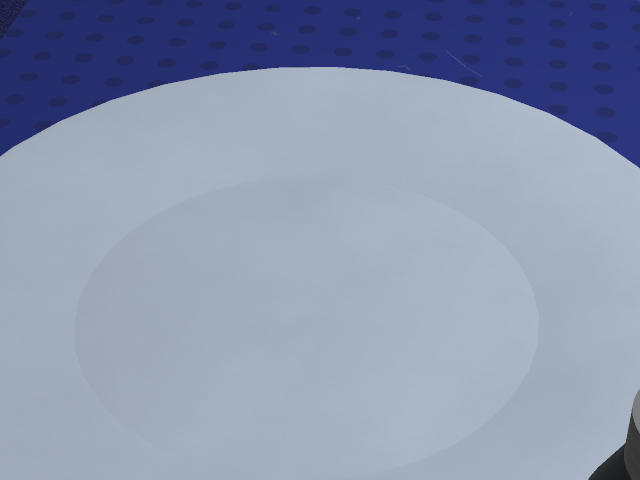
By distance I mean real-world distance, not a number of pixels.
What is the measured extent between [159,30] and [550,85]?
182 millimetres

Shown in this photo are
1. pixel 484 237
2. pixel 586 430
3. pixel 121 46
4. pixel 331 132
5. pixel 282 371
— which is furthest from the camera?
pixel 121 46

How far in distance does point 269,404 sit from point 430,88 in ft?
0.575

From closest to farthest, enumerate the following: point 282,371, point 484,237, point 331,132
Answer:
point 282,371 < point 484,237 < point 331,132

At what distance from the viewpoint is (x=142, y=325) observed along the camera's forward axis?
0.427 metres

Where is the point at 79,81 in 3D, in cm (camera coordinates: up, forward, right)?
(6.9, 56.3, -10.5)

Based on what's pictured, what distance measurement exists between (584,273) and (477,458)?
9.4 centimetres

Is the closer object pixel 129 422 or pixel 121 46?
pixel 129 422

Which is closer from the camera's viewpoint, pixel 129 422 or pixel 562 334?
pixel 129 422

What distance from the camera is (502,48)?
58.2cm

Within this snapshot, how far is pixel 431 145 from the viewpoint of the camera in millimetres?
499

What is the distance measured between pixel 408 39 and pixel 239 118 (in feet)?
0.377

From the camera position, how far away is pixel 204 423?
39.1 cm

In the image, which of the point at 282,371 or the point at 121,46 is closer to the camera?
the point at 282,371

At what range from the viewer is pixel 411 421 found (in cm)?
39.1

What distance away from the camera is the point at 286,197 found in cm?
48.4

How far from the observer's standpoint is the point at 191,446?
1.257 feet

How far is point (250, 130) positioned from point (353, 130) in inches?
1.60

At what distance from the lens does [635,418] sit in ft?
0.847

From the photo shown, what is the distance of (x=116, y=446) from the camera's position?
1.247ft

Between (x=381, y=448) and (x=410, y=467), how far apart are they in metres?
0.012

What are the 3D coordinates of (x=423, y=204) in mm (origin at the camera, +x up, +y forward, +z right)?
(13, 480, 39)

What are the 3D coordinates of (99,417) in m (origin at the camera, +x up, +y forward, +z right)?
(-0.054, 0.391, -0.067)
